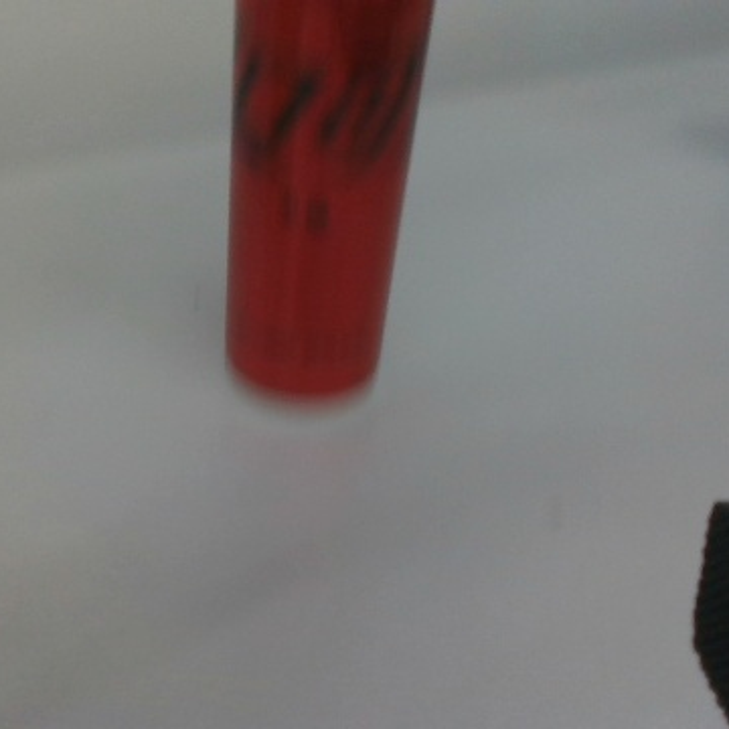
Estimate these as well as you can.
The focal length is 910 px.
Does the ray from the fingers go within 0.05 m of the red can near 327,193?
Yes
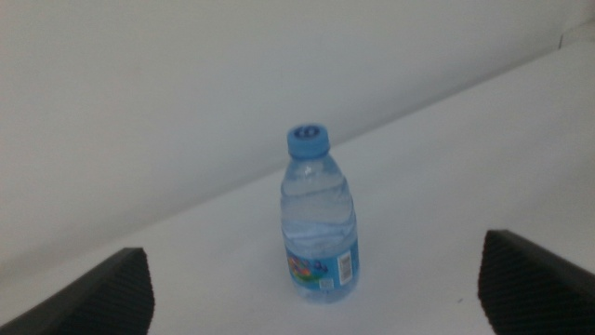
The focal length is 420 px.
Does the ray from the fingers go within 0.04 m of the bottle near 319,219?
No
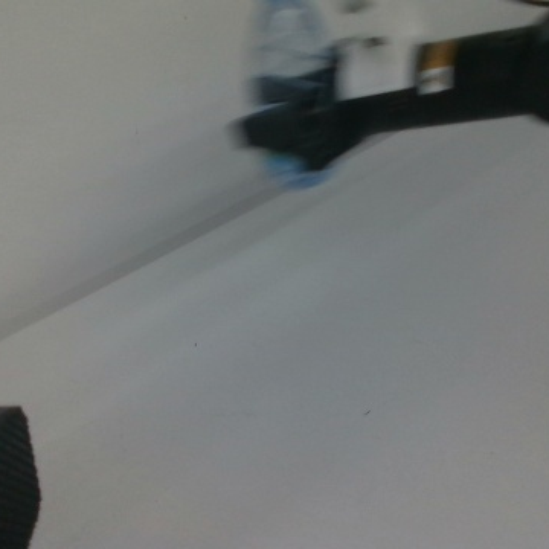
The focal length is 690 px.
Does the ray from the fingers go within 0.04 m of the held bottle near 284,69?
Yes
